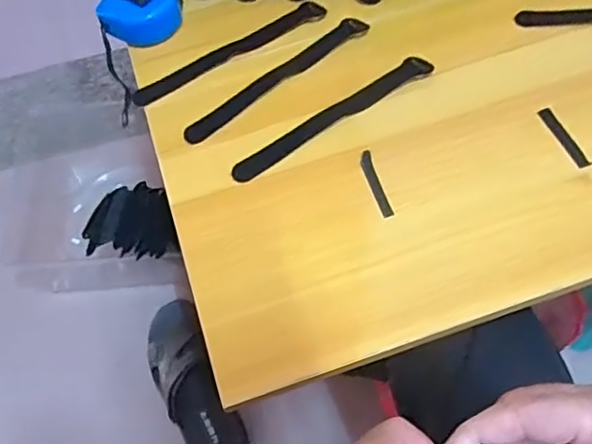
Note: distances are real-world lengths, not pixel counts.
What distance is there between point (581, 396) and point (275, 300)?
0.719ft

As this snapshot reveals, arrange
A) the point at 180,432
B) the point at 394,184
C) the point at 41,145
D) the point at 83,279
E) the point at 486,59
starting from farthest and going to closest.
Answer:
the point at 41,145
the point at 83,279
the point at 180,432
the point at 486,59
the point at 394,184

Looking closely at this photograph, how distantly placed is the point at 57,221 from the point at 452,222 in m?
0.821

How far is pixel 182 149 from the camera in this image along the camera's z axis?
511 millimetres

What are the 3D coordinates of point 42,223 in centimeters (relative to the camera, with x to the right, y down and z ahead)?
(-44.6, 0.3, 108.1)

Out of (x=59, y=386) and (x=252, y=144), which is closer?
(x=252, y=144)

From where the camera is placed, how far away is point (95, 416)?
0.925 m

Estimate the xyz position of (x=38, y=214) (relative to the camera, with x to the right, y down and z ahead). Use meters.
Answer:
(-0.457, -0.013, 1.091)

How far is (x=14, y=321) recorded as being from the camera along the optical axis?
1005mm

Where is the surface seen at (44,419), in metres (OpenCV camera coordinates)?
(-0.381, 0.298, 0.928)

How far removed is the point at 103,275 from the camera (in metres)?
1.019

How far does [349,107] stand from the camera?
526 mm

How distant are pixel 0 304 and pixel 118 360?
0.789 feet

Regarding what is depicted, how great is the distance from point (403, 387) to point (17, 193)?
0.837 metres

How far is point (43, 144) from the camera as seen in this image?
46.60 inches

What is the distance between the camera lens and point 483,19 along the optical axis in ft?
1.850

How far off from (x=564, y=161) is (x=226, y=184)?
26.3 centimetres

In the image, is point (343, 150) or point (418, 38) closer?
point (343, 150)

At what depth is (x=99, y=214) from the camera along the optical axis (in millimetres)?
841

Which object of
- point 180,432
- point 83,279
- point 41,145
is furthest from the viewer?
point 41,145

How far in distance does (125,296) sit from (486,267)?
683 millimetres

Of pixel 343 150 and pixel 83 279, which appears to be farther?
pixel 83 279

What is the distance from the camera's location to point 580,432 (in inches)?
10.61
